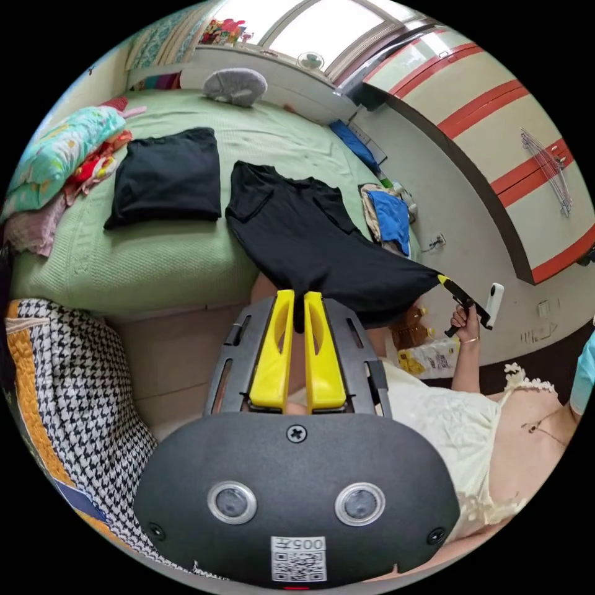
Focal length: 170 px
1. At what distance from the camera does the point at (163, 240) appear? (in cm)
28.0 centimeters
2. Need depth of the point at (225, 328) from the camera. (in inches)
27.5 inches
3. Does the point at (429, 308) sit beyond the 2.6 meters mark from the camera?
nope
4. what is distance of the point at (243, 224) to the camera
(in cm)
35.5 centimeters
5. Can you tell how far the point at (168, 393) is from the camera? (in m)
0.502 meters
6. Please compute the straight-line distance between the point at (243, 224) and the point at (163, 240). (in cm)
18.0 centimeters
